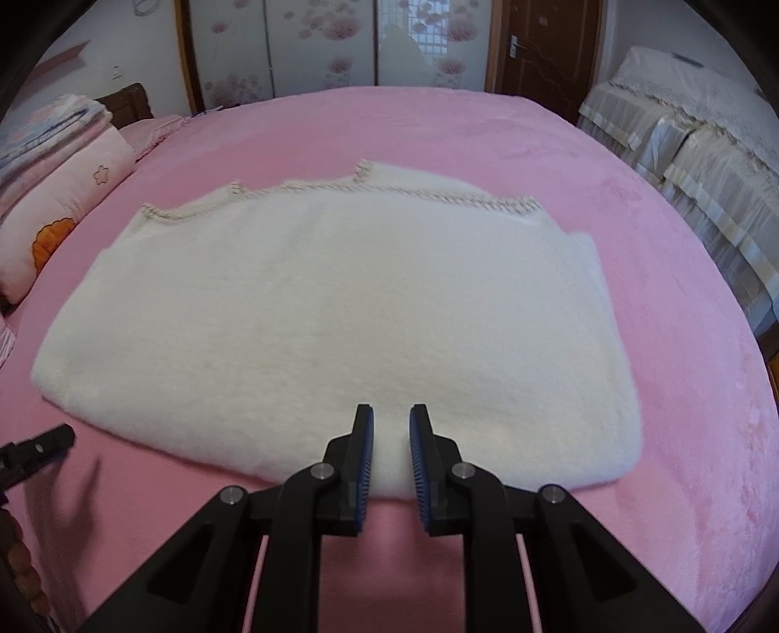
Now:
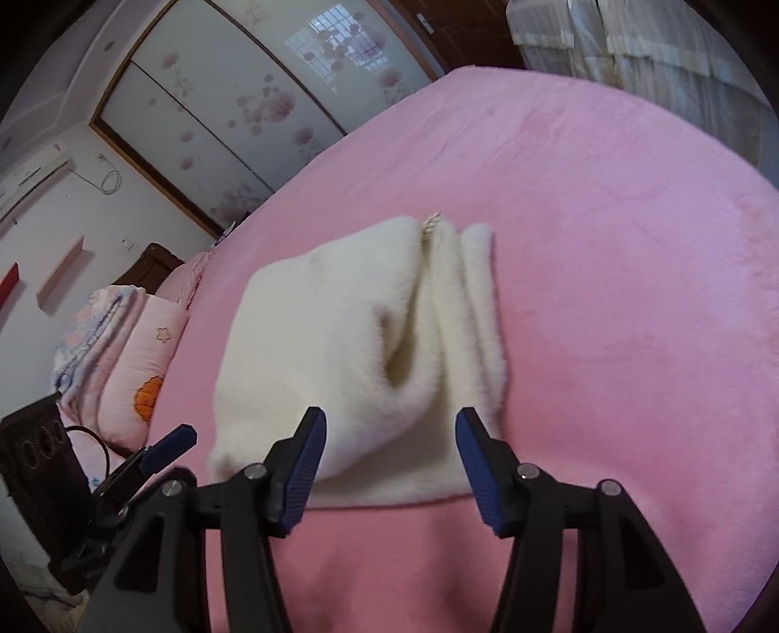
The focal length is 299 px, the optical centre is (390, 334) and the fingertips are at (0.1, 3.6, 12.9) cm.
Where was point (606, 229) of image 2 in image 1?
[676, 305]
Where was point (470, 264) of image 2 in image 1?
[594, 269]
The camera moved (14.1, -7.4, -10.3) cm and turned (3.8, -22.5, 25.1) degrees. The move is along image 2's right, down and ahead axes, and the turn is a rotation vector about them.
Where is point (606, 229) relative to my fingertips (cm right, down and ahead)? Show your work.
In image 1: (676, 305)
Lens distortion: too large to triangulate
Depth by eye ≈ 18.8 cm
Right of the camera ≈ 17.9 cm
Down from the camera ≈ -8.7 cm
Offset = (right, down, depth) − fingertips = (17.9, -8.7, 18.8) − (0.1, 3.6, 12.9) = (17.8, -12.3, 5.9) cm
Would closing now pinch that exact spot? no
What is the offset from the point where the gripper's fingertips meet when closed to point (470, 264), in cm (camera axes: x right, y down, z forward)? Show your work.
In image 1: (594, 269)
Lens distortion: too large to triangulate
Depth by eye ≈ 24.7 cm
Right of the camera ≈ 6.9 cm
Down from the camera ≈ -6.0 cm
Offset = (right, down, depth) − fingertips = (6.9, -6.0, 24.7) − (0.1, 3.6, 12.9) = (6.8, -9.6, 11.8) cm
Would closing now pinch that exact spot? no
